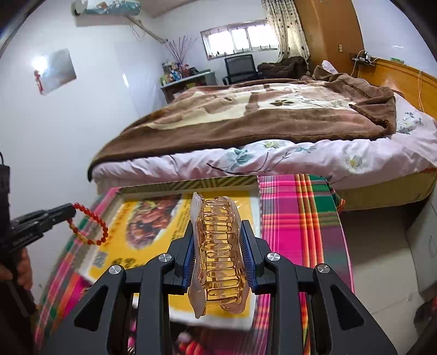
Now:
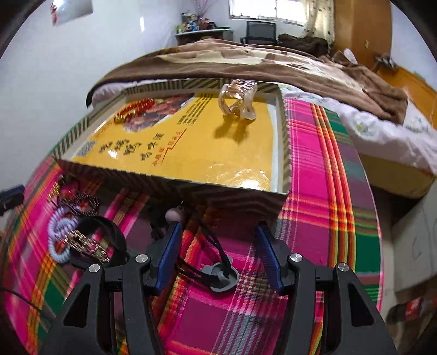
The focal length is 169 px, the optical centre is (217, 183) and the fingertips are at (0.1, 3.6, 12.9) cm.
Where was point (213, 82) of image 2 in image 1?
[196, 182]
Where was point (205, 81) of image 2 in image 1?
[189, 182]
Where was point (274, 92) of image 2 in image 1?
[255, 183]
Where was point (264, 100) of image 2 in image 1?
[247, 193]
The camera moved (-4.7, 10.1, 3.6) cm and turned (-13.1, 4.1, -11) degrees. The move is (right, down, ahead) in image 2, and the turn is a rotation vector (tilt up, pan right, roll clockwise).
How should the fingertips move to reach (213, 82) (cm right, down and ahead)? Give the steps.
Same point in image 1: (196, 182)
Lens distortion: too large to triangulate
Depth ≈ 26.2 cm
Right of the camera ≈ -0.7 cm
Down from the camera ≈ -18.0 cm
From the fingertips = (right, down, depth) − fingertips = (-0.7, -18.0, 26.2) − (0.1, 3.6, 12.9) = (-0.8, -21.6, 13.3) cm
Between the fingers? no
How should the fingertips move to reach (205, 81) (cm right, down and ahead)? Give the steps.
Same point in image 1: (189, 182)
Lens distortion: too large to triangulate
Depth ≈ 26.4 cm
Right of the camera ≈ -2.1 cm
Down from the camera ≈ -18.4 cm
From the fingertips = (right, down, depth) − fingertips = (-2.1, -18.4, 26.4) − (0.1, 3.6, 12.9) = (-2.2, -22.0, 13.5) cm
Between the fingers? no
